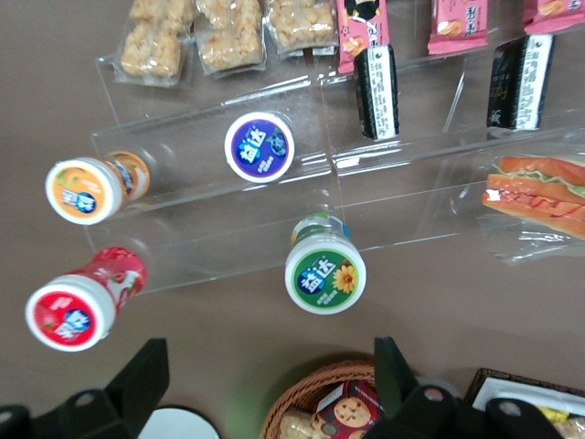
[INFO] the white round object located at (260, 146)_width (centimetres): 5.5
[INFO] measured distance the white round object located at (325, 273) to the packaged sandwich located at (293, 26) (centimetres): 25.9
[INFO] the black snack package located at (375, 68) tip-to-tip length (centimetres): 7.2
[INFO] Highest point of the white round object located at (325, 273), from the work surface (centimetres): 23.1
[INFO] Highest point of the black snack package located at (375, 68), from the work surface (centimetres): 14.3
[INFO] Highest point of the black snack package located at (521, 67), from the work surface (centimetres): 14.2
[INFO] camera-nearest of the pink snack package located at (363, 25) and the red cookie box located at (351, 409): pink snack package
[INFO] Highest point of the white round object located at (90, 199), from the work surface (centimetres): 17.2
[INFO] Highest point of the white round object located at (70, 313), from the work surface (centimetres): 23.3
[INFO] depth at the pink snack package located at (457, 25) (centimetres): 34.3
